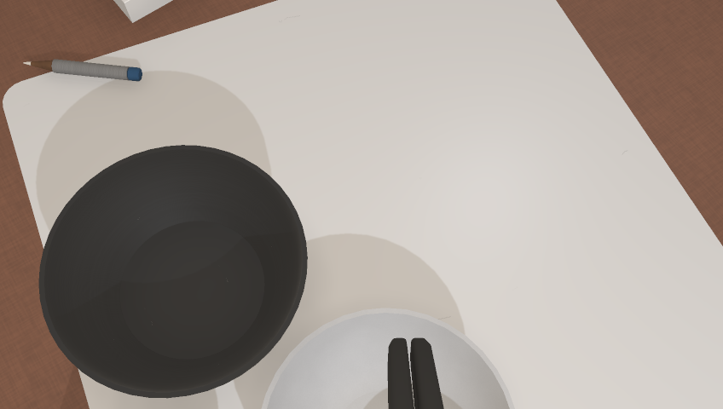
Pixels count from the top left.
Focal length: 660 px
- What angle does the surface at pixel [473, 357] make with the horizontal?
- 68 degrees
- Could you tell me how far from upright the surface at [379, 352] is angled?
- 45 degrees
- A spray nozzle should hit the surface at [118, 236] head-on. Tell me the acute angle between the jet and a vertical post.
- 56 degrees
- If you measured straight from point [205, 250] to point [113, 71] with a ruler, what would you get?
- 16.0cm
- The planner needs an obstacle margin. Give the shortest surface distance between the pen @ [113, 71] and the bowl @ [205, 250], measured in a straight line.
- 10.5cm
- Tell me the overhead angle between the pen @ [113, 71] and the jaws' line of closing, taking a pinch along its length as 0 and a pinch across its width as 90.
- 5 degrees
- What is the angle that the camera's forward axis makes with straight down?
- 23 degrees
